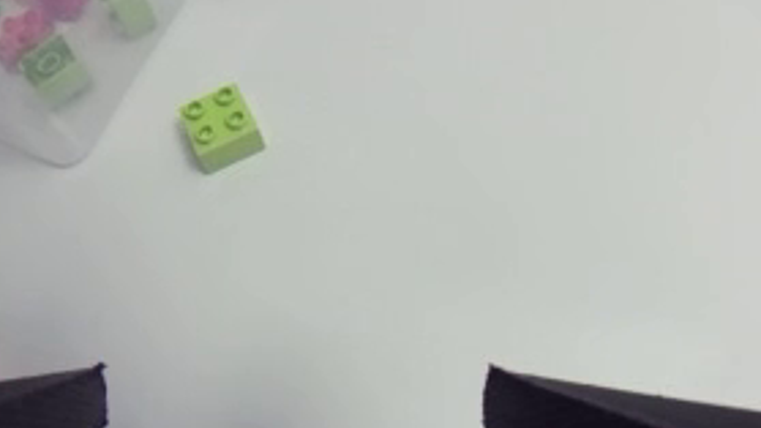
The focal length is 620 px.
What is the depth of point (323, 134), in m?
0.30
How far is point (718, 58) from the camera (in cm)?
29.1
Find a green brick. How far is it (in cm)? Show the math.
Location: (222, 129)
Opposite edges: (205, 95), (236, 162)
Span in pixels = √((236 − 205)² + (162 − 95)²) = 74 px
Real span ≈ 3.7 cm
Distance from the camera = focal length × real span ÷ span in pixels = 620 × 3.7 ÷ 74 = 31.0 cm
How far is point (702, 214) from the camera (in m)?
0.26
